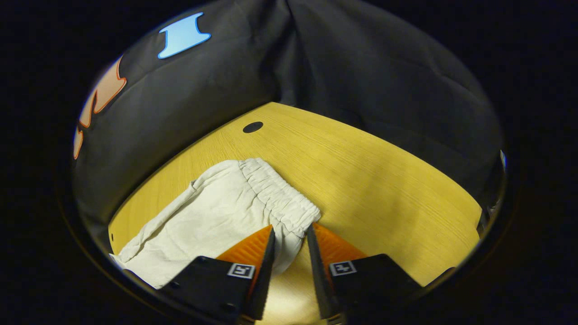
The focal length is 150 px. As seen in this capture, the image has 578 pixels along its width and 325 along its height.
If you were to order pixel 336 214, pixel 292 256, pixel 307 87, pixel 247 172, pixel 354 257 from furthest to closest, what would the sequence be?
pixel 307 87 > pixel 247 172 > pixel 336 214 > pixel 292 256 > pixel 354 257

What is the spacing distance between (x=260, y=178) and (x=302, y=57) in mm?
595

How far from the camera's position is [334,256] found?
71 mm

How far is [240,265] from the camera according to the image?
0.06 metres

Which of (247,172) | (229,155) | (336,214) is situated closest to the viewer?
(336,214)

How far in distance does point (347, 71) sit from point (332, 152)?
1.338 feet

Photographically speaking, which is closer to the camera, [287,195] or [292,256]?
[292,256]

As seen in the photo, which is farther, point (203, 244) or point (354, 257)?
point (203, 244)

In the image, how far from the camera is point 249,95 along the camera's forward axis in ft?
1.47

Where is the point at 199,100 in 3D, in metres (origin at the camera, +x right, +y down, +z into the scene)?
(-0.282, -0.231, 0.345)

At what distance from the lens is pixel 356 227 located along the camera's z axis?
5.33 inches

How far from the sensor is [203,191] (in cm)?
19.2

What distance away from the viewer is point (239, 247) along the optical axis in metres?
0.08

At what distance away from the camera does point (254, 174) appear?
19.4 centimetres

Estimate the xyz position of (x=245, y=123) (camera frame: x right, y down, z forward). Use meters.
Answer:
(-0.129, -0.139, 0.391)

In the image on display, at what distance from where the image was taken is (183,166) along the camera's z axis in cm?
29.7

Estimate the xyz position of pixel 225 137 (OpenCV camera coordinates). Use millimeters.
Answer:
(-171, -84, 351)

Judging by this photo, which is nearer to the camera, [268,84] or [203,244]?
[203,244]

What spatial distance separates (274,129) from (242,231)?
25.8 cm

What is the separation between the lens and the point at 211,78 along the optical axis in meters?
0.32

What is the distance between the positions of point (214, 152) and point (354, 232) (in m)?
0.32

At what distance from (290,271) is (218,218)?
0.372 ft

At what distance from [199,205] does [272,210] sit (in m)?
0.12
